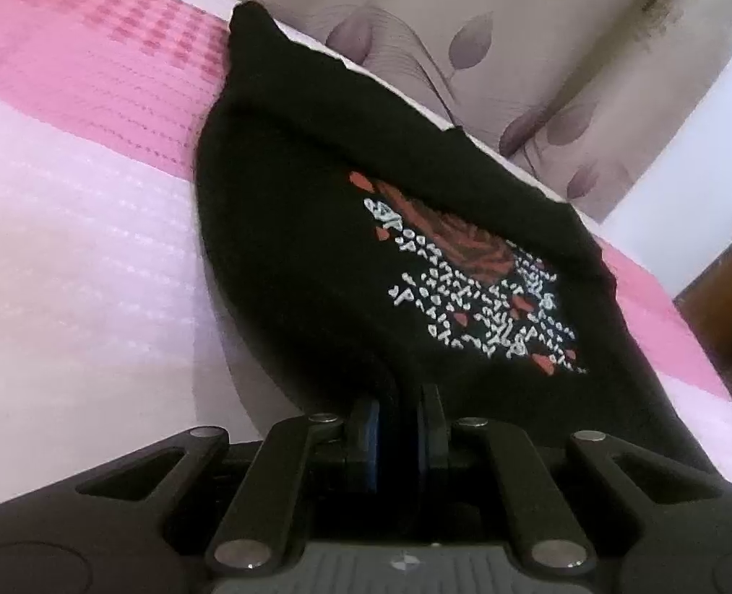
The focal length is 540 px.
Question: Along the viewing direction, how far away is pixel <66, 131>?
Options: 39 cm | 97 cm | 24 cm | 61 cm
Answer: 24 cm

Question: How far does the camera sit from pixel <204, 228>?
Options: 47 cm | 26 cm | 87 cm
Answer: 26 cm

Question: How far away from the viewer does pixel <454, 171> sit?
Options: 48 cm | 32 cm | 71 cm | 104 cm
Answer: 48 cm

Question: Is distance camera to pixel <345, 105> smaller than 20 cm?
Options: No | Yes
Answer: No

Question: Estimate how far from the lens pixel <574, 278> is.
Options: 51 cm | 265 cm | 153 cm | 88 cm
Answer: 51 cm

